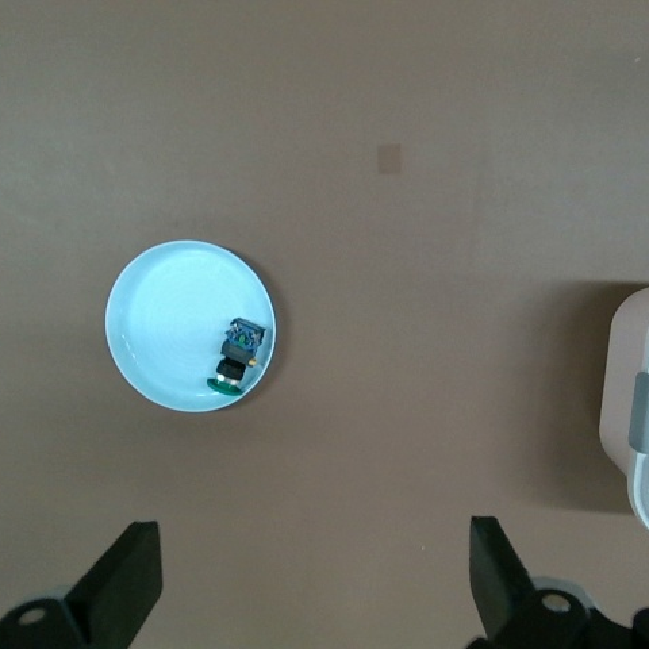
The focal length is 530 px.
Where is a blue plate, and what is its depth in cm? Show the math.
Location: (164, 317)
Endpoints: (106, 326), (276, 326)
Apparent span = 276 - 106 = 170 px
True span ≈ 18.5 cm
Distance from the camera = focal length * true span / apparent span = 530 * 18.5 / 170 = 57.7 cm
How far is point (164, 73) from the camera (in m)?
0.543
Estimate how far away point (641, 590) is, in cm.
58.9
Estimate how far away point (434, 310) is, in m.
0.561
